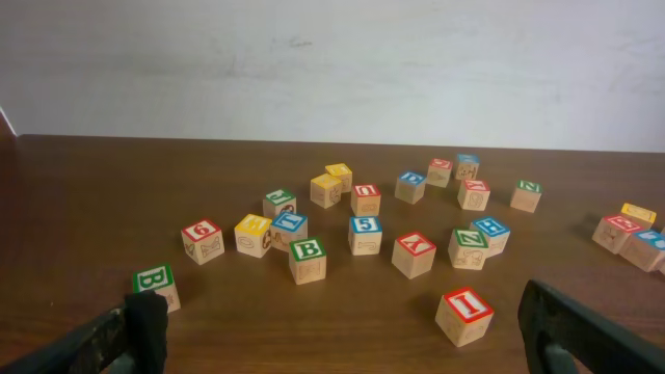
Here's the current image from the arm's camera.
What's the remaining forward stroke to the red-lettered cube seen at 615,229? Report lengths in cm. Round it. Spell it out.
Twenty-five centimetres
Is the red-lettered cube seen at 615,229 positioned to the left or right of the gripper in this frame?
Right
